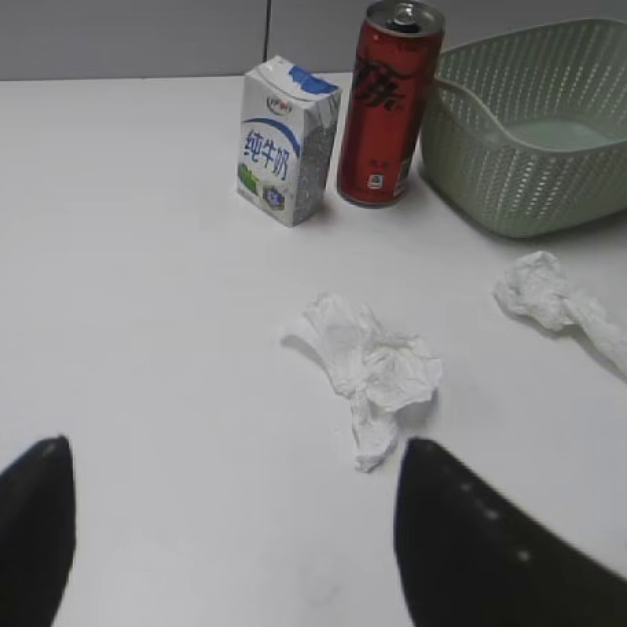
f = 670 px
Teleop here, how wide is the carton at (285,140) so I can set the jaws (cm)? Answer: Roughly 7.1 cm
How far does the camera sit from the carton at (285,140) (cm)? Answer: Roughly 49.6 cm
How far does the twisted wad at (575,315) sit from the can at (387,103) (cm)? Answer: Roughly 19.5 cm
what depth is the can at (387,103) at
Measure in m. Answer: Roughly 0.488 m
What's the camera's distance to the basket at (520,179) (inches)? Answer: Roughly 18.6 in
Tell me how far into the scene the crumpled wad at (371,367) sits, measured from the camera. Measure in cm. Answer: Roughly 41.9 cm
